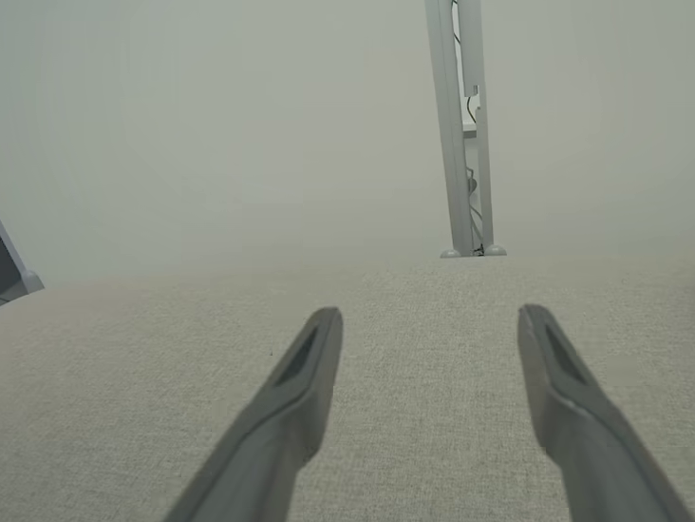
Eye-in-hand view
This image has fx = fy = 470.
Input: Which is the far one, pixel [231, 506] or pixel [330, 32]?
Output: pixel [330, 32]
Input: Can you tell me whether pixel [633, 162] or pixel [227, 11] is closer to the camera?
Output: pixel [633, 162]
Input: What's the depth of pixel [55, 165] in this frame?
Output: 98 cm
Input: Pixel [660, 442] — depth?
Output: 21 cm
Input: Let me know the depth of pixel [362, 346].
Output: 34 cm
